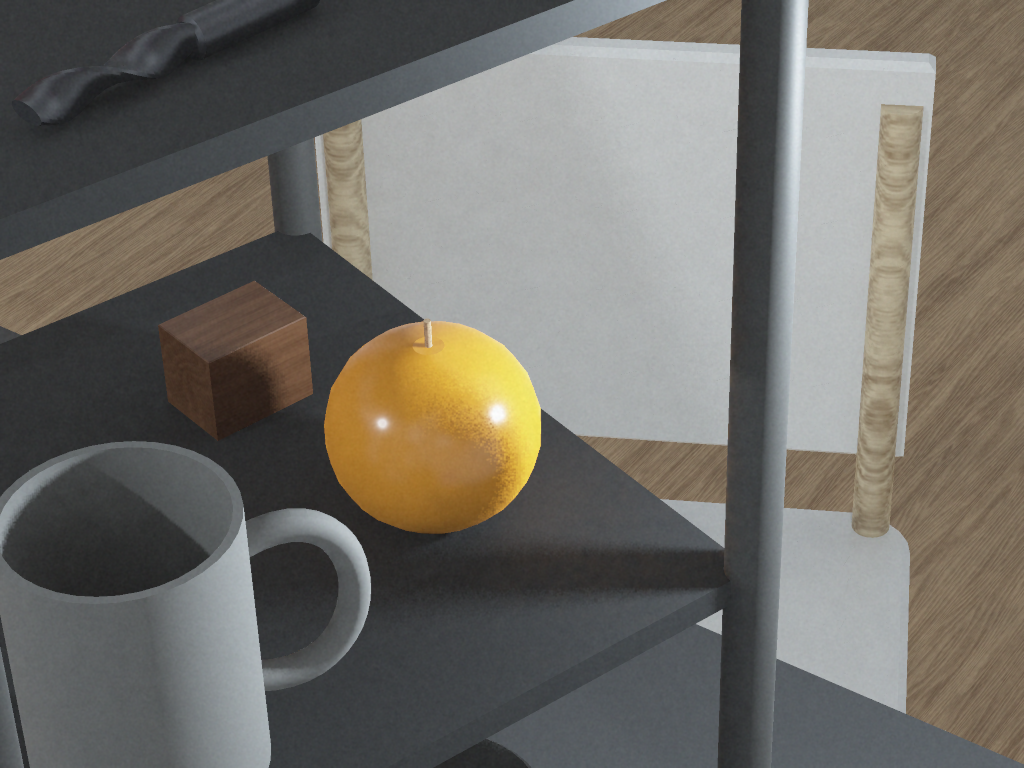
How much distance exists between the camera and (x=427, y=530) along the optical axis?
84.2 cm

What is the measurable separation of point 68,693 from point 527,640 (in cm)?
16.7

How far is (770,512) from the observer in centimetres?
81.7

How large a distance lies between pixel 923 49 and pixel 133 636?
2829mm

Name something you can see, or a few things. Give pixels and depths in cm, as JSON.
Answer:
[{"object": "block", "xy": [236, 359], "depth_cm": 89.4}]

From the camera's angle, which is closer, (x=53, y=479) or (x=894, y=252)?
(x=53, y=479)

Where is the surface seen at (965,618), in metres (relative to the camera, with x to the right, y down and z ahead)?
(0.447, 0.231, 2.465)

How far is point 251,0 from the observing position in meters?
0.648

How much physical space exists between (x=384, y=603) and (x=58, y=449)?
150mm

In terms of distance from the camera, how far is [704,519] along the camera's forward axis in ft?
6.155

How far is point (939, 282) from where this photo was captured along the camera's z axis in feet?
9.652

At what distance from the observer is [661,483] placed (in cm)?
265.0

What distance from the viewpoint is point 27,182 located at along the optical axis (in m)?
0.599

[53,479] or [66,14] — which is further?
[53,479]

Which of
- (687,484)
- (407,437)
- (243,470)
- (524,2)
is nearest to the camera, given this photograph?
(524,2)

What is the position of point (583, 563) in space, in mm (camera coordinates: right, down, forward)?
(24, 61, 847)

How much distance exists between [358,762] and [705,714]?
0.394m

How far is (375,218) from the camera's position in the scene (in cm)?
176.5
